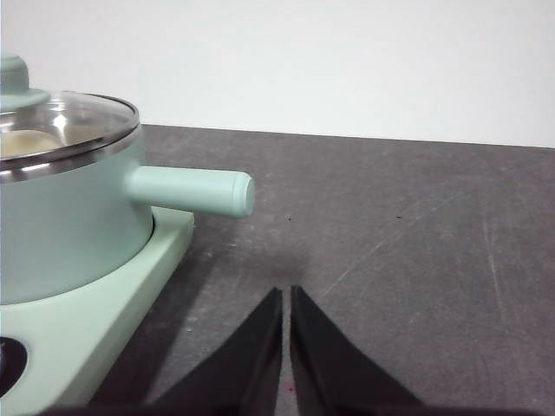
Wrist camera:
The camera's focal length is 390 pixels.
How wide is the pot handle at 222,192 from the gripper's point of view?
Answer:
2.8 cm
